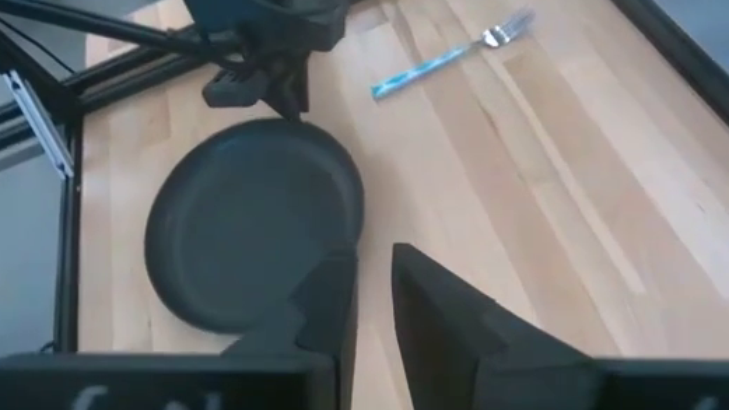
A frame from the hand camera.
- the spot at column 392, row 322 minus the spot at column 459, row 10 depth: -15.9 centimetres
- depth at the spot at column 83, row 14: 53.9 centimetres
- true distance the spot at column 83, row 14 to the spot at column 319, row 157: 35.4 centimetres
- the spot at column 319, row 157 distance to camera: 51.8 centimetres
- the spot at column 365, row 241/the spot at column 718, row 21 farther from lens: the spot at column 718, row 21
